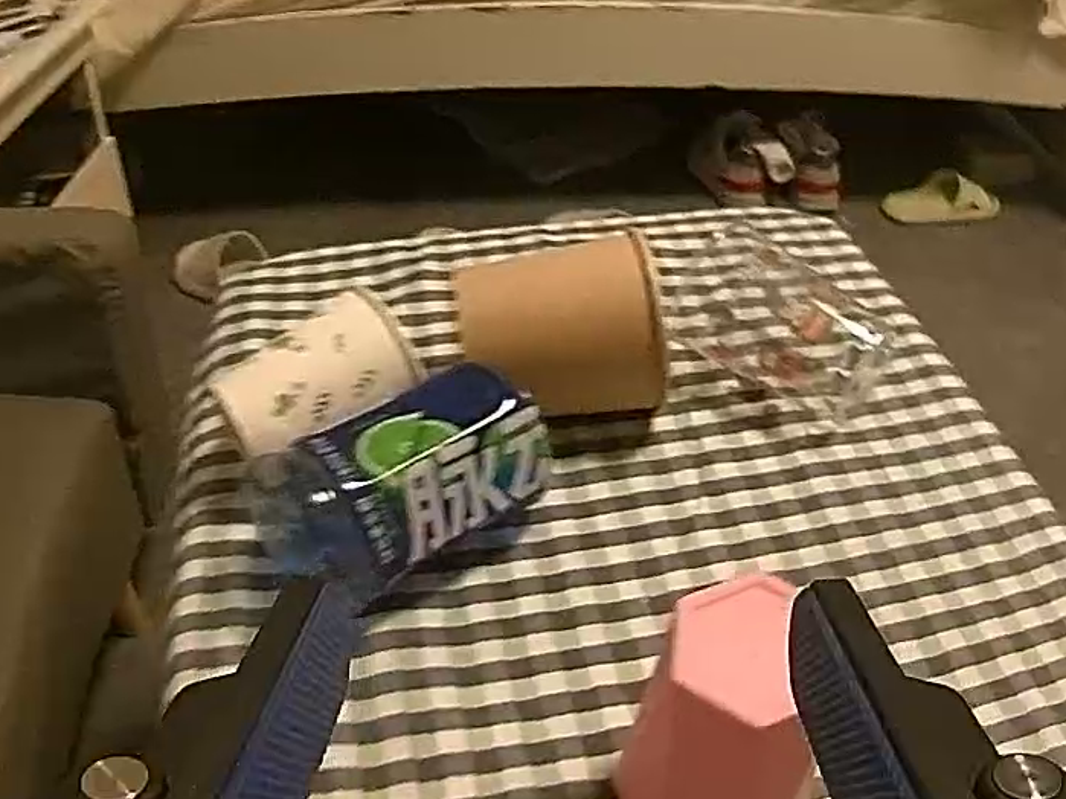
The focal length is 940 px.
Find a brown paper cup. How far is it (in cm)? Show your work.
Position in the image: (563, 322)
Edge pixels: (460, 344), (658, 317)
Apparent size = √((658 − 460)² + (344 − 317)²) = 200 px
Actual size ≈ 8.7 cm
Depth = focal length × actual size / apparent size = 940 × 8.7 / 200 = 40.9 cm
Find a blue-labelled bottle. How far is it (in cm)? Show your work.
Position in the image: (435, 467)
Edge pixels: (268, 554), (542, 417)
Apparent size = √((542 − 268)² + (554 − 417)²) = 306 px
Actual size ≈ 12.0 cm
Depth = focal length × actual size / apparent size = 940 × 12.0 / 306 = 36.9 cm
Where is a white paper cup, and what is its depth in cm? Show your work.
Position in the image: (342, 363)
Edge pixels: (226, 418), (399, 327)
Apparent size = √((399 − 226)² + (418 − 327)²) = 195 px
Actual size ≈ 8.4 cm
Depth = focal length × actual size / apparent size = 940 × 8.4 / 195 = 40.5 cm
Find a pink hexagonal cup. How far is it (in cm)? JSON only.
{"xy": [716, 763], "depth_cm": 24.1}
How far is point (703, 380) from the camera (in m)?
0.480
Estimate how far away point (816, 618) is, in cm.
10.7
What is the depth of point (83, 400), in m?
0.790
